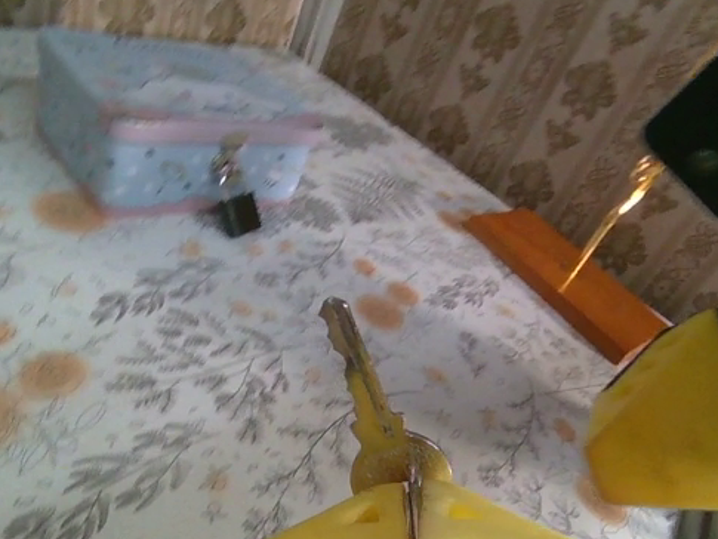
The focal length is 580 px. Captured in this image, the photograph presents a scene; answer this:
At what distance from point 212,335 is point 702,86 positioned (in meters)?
0.287

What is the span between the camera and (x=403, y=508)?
0.260 ft

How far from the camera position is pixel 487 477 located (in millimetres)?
343

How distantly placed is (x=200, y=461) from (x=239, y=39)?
2.194ft

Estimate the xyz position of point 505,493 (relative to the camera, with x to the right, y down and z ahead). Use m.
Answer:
(0.089, 0.137, 0.338)

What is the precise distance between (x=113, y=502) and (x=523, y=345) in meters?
0.336

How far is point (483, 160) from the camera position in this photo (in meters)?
0.785

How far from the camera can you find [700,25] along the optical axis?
601 millimetres

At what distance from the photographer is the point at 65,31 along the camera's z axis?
431 millimetres

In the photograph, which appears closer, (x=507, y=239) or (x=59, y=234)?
(x=59, y=234)

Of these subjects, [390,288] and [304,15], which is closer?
[390,288]

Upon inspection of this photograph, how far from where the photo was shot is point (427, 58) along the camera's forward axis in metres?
0.799

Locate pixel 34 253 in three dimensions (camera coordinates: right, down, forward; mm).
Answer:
(-190, -9, 355)

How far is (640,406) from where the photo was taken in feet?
0.448

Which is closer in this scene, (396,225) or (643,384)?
(643,384)

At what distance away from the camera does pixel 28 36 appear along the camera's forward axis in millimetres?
578

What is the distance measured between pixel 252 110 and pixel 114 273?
0.542ft
